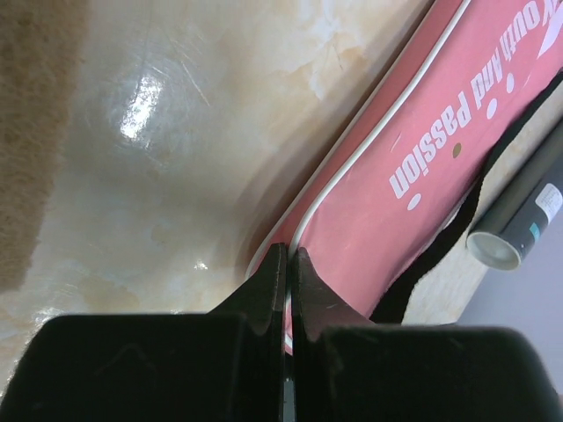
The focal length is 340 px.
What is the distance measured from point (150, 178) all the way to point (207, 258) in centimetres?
4.8

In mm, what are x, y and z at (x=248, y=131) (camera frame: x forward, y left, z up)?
(136, 15, 32)

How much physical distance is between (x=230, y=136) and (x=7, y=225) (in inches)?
2.94

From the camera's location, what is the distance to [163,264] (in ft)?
0.445

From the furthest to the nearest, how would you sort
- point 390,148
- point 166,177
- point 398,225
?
point 398,225 → point 390,148 → point 166,177

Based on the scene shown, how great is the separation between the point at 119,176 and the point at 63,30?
4.2 cm

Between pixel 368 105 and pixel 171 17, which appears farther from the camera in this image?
pixel 368 105

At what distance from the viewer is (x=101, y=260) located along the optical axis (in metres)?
0.118

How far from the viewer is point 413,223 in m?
0.205

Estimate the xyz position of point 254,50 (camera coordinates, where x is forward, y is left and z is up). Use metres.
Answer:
(0.122, 0.011, 0.058)

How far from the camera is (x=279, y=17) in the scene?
123 mm

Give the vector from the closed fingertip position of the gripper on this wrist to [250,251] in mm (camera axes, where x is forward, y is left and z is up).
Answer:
(19, 18, -1)

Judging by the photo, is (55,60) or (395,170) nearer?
(55,60)

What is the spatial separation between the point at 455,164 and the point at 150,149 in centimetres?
17.6

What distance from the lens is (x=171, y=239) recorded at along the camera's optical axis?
0.437 feet

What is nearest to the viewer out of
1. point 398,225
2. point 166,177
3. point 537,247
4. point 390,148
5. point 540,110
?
point 166,177

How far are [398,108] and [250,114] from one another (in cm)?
7.1

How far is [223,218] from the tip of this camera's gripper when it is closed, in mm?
32

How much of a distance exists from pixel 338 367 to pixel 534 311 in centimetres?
83.6

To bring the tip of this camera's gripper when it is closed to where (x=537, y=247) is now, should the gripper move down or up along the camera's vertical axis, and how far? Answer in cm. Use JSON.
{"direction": "down", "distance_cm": 5.5}

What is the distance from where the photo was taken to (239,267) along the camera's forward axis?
0.168m

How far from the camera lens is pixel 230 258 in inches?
6.31

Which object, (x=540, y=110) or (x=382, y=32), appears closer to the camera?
(x=382, y=32)

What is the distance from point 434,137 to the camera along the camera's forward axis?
18.2 centimetres

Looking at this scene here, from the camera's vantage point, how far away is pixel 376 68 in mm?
173

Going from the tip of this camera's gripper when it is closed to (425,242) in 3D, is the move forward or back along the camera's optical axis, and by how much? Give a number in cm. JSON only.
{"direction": "forward", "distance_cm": 8.2}

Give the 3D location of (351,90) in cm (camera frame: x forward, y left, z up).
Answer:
(16.7, -3.2, 5.9)
